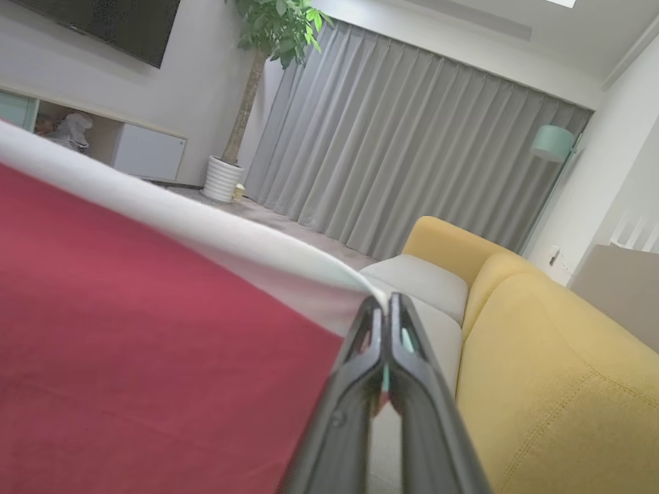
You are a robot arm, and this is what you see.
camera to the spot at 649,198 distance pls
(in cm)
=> 141.2cm
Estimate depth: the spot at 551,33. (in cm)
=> 290.5cm
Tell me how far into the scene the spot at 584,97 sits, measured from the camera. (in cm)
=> 314.2cm
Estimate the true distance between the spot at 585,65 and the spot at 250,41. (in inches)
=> 115.5in
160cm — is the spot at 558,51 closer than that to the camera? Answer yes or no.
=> no
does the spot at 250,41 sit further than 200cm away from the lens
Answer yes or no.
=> yes
